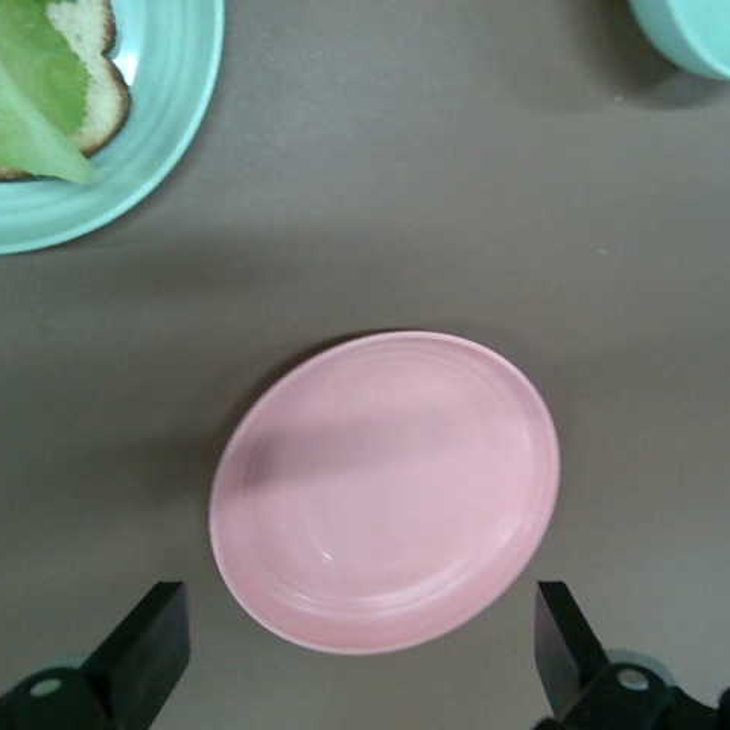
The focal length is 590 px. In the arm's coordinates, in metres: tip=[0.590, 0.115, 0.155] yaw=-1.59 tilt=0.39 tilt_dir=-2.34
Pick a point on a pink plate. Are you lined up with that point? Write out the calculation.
Pink plate: at (387, 482)
Spot straight below the gripper: (292, 400)
Error right in the image ~ 0.050 m
Error up in the image ~ -0.063 m
Image right, in the arm's axes = (cos(yaw), sin(yaw)) = (cos(-1.59), sin(-1.59)) = (-0.019, -1.000)
Image up, in the arm's axes = (-sin(yaw), cos(yaw)) = (1.000, -0.019)
Move = error right * image right + error up * image up = 0.050 * (-0.019, -1.000) + (-0.063) * (1.000, -0.019) = (-0.064, -0.049) m
New position = tip + move = (0.590, 0.115) + (-0.064, -0.049) = (0.526, 0.066) m
Length of the move = sqrt((-0.064)**2 + (-0.049)**2) = 0.081 m
Lined up (within 0.02 m)? 0.081 >= 0.02, so no
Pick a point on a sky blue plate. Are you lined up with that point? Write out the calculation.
Sky blue plate: at (168, 52)
Spot straight below the gripper: (292, 400)
Error right in the image ~ -0.037 m
Error up in the image ~ 0.157 m
Image right, in the arm's axes = (cos(yaw), sin(yaw)) = (cos(-1.59), sin(-1.59)) = (-0.019, -1.000)
Image up, in the arm's axes = (-sin(yaw), cos(yaw)) = (1.000, -0.019)
Move = error right * image right + error up * image up = -0.037 * (-0.019, -1.000) + 0.157 * (1.000, -0.019) = (0.158, 0.034) m
New position = tip + move = (0.590, 0.115) + (0.158, 0.034) = (0.748, 0.149) m
Length of the move = sqrt(0.158**2 + 0.034**2) = 0.162 m
Lined up (within 0.02 m)? 0.162 >= 0.02, so no
